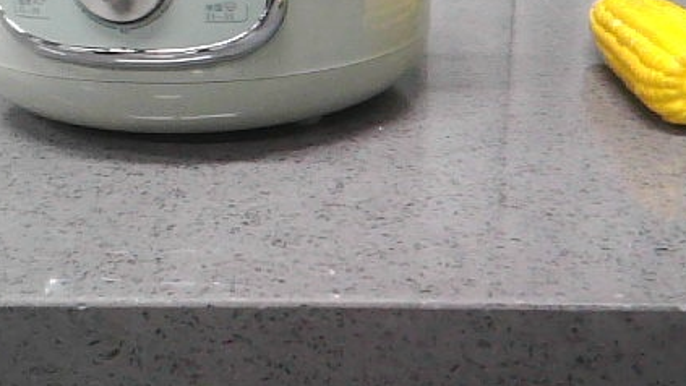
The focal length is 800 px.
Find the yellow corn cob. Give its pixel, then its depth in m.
(680, 65), 0.366 m
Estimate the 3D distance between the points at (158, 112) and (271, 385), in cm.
13.3
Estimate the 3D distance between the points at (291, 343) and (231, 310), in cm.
2.2
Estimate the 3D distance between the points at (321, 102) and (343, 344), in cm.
13.6
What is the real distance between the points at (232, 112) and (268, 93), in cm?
1.8
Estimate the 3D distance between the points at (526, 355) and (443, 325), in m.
0.030
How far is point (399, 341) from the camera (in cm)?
25.6
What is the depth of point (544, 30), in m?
0.854
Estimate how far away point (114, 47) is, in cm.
31.8
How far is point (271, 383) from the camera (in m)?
0.264
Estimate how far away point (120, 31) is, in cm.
31.6
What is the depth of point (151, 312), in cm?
25.4
